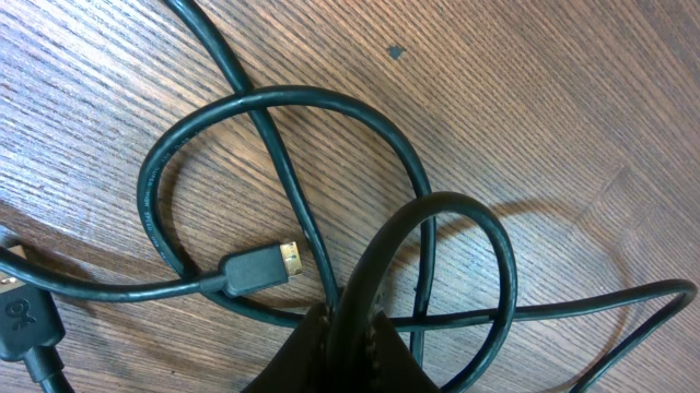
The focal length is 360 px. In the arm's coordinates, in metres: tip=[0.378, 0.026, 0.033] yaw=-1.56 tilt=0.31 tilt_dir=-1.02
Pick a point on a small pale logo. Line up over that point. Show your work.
Small pale logo: pixel (19, 313)
Going straight down, the gripper lands at: (319, 255)
Offset right in the image ≈ -0.091 m
Offset up in the image ≈ -0.005 m
Image right, in the arm's axes = (cos(yaw), sin(yaw)) = (cos(-1.56), sin(-1.56)) = (0.011, -1.000)
Image up, in the arm's axes = (-sin(yaw), cos(yaw)) = (1.000, 0.011)
Move = offset right × image right + offset up × image up = -0.091 × (0.011, -1.000) + (-0.005) × (1.000, 0.011) = (-0.006, 0.091) m
New position = tip + move = (0.378, 0.026) + (-0.006, 0.091) = (0.372, 0.117) m
Distance to move = √((-0.006)² + 0.091²) = 0.091 m
Lined up before the move (within 0.02 m)? 0.091 ≥ 0.02, so no
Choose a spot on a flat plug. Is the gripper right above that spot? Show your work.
Flat plug: pixel (32, 355)
Going straight down, the gripper lands at: (319, 255)
Offset right in the image ≈ -0.088 m
Offset up in the image ≈ -0.016 m
Image right, in the arm's axes = (cos(yaw), sin(yaw)) = (cos(-1.56), sin(-1.56)) = (0.011, -1.000)
Image up, in the arm's axes = (-sin(yaw), cos(yaw)) = (1.000, 0.011)
Move = offset right × image right + offset up × image up = -0.088 × (0.011, -1.000) + (-0.016) × (1.000, 0.011) = (-0.017, 0.088) m
New position = tip + move = (0.378, 0.026) + (-0.017, 0.088) = (0.361, 0.114) m
Distance to move = √((-0.017)² + 0.088²) = 0.090 m
Lined up (within 0.02 m)? 0.090 ≥ 0.02, so no
